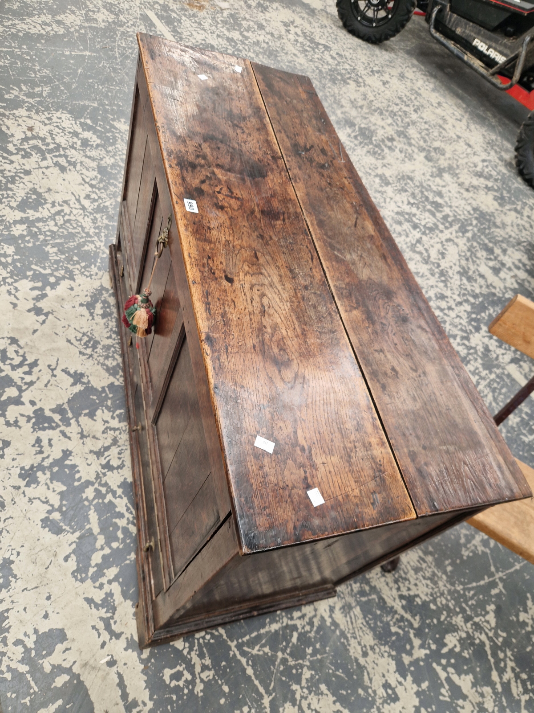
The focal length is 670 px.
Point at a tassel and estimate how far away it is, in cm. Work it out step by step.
Pixel: (139, 314)
Edge pixels: (138, 347), (139, 294)
Size in the image = sqrt((139 - 138)**2 + (347 - 294)**2) = 53 px
Physical size ~ 11.1 cm
Depth = focal length * physical size / size in the image = 670 * 11.1 / 53 = 140.3 cm
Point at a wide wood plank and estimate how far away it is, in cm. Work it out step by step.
Pixel: (267, 313)
Edge pixels: (178, 46), (331, 534)
Size in the image = sqrt((331 - 178)**2 + (534 - 46)**2) = 511 px
Physical size ~ 89.1 cm
Depth = focal length * physical size / size in the image = 670 * 89.1 / 511 = 116.8 cm
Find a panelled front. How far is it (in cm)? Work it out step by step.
Pixel: (163, 374)
Edge pixels: (139, 92), (181, 570)
Size in the image = sqrt((181 - 139)**2 + (570 - 92)**2) = 480 px
Physical size ~ 101.3 cm
Depth = focal length * physical size / size in the image = 670 * 101.3 / 480 = 141.4 cm
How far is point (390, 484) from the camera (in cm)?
105.4
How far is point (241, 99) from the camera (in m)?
1.551
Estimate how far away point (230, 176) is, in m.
1.362
